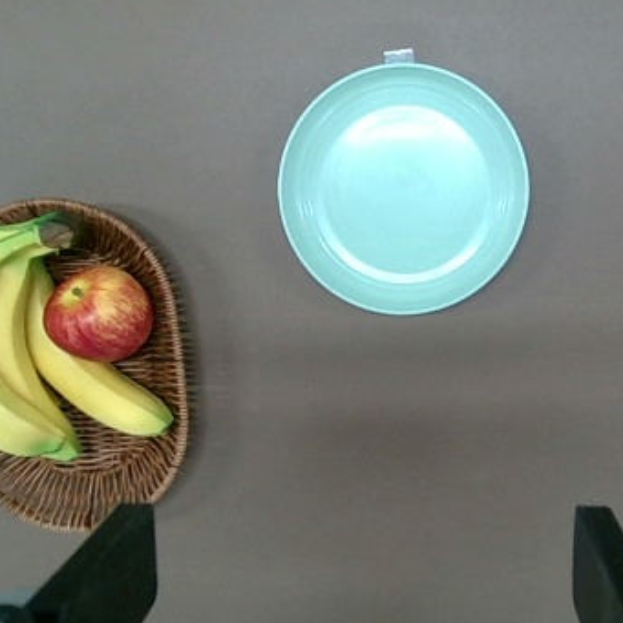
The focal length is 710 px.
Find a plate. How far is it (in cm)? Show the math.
Location: (402, 167)
Endpoints: (278, 188), (528, 188)
Apparent size = 528 - 278 = 250 px
Real size ≈ 19.7 cm
Depth = focal length * real size / apparent size = 710 * 19.7 / 250 = 55.9 cm
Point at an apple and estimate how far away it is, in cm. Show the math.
Location: (99, 313)
Endpoints: (98, 265), (98, 360)
Apparent size = 360 - 265 = 95 px
Real size ≈ 7.3 cm
Depth = focal length * real size / apparent size = 710 * 7.3 / 95 = 54.6 cm
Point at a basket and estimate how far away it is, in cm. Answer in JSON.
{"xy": [123, 468], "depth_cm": 60.2}
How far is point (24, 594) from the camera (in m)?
0.625
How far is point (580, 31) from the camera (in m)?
0.561
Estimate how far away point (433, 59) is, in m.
0.569
